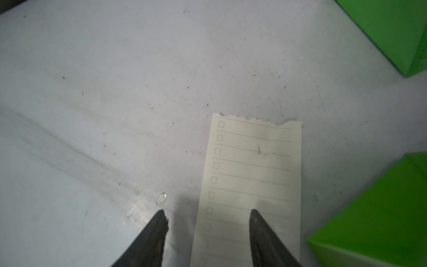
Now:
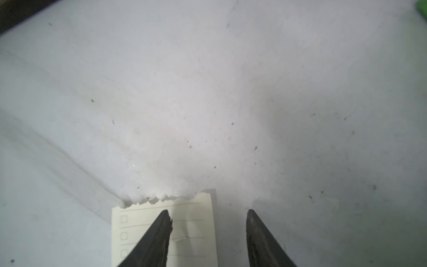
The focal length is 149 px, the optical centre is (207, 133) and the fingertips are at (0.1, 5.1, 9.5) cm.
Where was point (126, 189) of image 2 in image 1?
[94, 148]
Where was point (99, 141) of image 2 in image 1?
[69, 110]
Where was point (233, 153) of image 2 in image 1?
[188, 110]
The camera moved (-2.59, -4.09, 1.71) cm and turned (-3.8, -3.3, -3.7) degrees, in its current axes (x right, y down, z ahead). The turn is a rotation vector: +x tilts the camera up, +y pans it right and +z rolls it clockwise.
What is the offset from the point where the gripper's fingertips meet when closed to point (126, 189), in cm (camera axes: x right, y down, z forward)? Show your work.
Match in image 1: (94, 148)
Lens distortion: small
Corrected for the turn = (94, 148) rotated by (3.8, 3.3, 3.7) degrees = (107, 131)
Disparity in y = 131 - 189 = -58 px
Pixels from centre = 131 - 133 = -2 px
Depth = (focal length * move down - pixels from centre * move ahead) / disparity = (149 * (-4.09) - (-2) * 1.71) / (-58) = (-609.41 - (-3.42)) / (-58) = -605.99 / (-58) = 10.4 cm
Right of the camera ~ -5.6 cm
Down from the camera ~ 3.6 cm
From the fingertips = (right, down, depth) - fingertips = (-5.6, 3.6, 10.4) - (0.1, 5.1, 9.5) = (-5.7, -1.5, 0.9) cm
If I closed now, would that point be between the fingertips? no
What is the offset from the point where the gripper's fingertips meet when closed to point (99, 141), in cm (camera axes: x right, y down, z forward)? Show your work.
Match in image 1: (69, 110)
Lens distortion: small
Corrected for the turn = (69, 110) rotated by (3.8, 3.3, 3.7) degrees = (84, 93)
Disparity in y = 93 - 141 = -48 px
Pixels from centre = 93 - 133 = -40 px
Depth = (focal length * move down - pixels from centre * move ahead) / disparity = (149 * (-4.09) - (-40) * 1.71) / (-48) = (-609.41 - (-68.4)) / (-48) = -541.01 / (-48) = 11.3 cm
Right of the camera = (x - centre x) * depth / focal length = (99 - 207) * 11.3 / 149 = -8.2 cm
Down from the camera = (y - centre y) * depth / focal length = (141 - 133) * 11.3 / 149 = 0.6 cm
From the fingertips = (right, down, depth) - fingertips = (-8.2, 0.6, 11.3) - (0.1, 5.1, 9.5) = (-8.3, -4.5, 1.8) cm
If I closed now, would that point be between the fingertips? no
